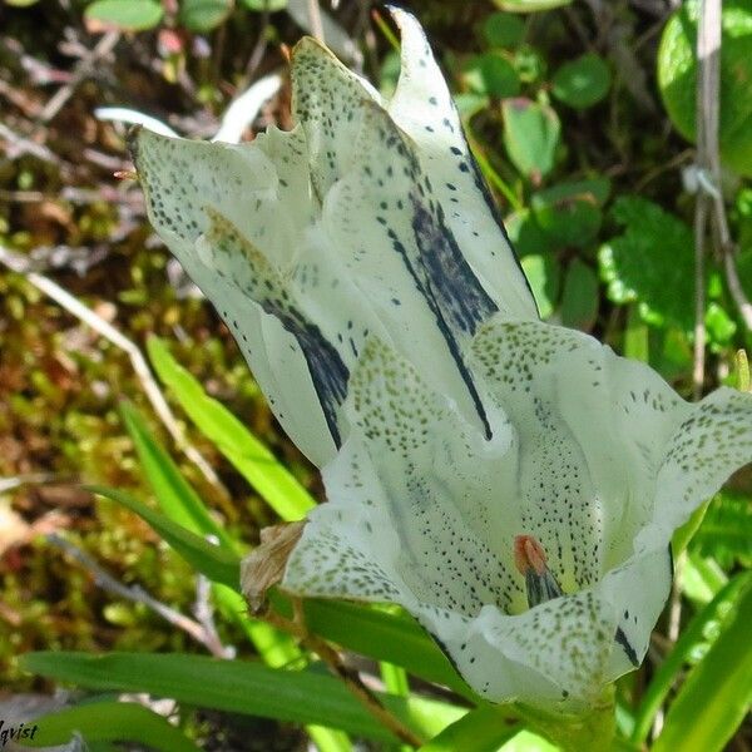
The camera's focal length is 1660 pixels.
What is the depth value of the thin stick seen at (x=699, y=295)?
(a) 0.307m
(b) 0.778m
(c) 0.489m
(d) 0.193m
d
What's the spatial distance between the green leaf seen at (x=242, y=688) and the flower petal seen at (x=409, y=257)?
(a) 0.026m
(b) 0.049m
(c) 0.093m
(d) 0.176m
b
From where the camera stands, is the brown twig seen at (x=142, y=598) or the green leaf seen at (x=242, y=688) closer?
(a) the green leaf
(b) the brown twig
a
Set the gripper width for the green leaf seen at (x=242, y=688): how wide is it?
0.005m
